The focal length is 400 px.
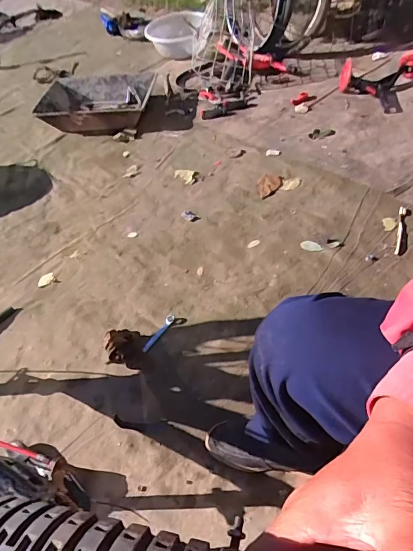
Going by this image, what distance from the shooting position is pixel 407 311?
0.310 m

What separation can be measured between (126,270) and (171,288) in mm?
151

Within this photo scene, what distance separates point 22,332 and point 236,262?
1.969 ft

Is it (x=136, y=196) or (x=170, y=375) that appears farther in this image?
(x=136, y=196)

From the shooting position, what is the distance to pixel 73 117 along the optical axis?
1.719 metres

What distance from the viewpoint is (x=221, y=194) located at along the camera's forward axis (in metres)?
1.328

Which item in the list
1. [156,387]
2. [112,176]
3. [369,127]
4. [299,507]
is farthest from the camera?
[112,176]

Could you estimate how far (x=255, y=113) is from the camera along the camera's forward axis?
5.440 feet

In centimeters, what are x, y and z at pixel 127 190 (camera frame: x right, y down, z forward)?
(-28.0, -30.1, 146.2)

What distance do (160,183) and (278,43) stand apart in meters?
0.834

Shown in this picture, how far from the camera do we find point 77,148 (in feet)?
5.699

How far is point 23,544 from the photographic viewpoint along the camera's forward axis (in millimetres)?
172

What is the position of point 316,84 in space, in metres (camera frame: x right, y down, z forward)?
(0.433, -0.744, 1.603)

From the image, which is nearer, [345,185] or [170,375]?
[170,375]

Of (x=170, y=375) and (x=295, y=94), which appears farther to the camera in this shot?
(x=295, y=94)

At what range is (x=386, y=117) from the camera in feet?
4.582

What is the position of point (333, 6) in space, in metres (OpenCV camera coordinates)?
(0.490, -1.026, 1.587)

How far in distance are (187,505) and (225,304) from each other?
47.9 centimetres

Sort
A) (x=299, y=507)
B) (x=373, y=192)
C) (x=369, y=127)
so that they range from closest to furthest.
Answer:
(x=299, y=507) < (x=373, y=192) < (x=369, y=127)

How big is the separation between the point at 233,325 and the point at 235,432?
0.299 meters

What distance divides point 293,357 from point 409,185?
3.302 ft

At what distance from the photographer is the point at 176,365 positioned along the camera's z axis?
3.050 feet

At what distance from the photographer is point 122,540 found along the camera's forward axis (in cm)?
16.5
